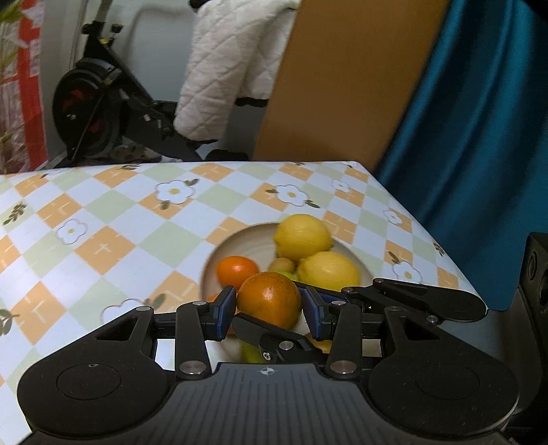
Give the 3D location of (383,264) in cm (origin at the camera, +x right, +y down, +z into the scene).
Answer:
(16.4, 4.7, 33.9)

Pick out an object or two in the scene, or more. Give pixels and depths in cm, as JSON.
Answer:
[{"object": "checked flower cloth", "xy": [103, 240], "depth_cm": 24.9}, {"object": "white quilt", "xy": [233, 68], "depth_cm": 58.1}, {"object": "orange", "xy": [269, 298], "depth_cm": 14.2}, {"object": "cream plate", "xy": [219, 253], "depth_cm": 25.5}, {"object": "orange-brown panel", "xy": [343, 86], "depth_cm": 48.7}, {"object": "exercise bike", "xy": [92, 113], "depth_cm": 82.7}]

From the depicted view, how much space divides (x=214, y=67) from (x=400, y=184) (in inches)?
22.79

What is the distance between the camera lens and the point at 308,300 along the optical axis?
0.452 ft

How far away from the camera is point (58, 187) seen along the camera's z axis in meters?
0.283

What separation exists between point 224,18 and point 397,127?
547 mm

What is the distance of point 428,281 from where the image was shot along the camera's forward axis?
33.6cm

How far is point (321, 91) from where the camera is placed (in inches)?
19.87

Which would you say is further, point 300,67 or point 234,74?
point 234,74

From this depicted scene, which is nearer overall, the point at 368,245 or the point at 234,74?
the point at 368,245

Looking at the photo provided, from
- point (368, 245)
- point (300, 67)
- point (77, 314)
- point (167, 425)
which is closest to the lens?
point (167, 425)

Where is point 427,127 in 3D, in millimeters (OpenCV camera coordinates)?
(380, -246, 485)

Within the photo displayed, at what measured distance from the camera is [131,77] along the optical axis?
2.541 ft

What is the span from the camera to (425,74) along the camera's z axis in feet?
1.398

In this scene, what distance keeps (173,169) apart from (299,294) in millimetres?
313

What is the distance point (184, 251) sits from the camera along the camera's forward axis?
0.273 metres

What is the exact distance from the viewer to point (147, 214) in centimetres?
29.7

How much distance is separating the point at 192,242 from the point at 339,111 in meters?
0.457
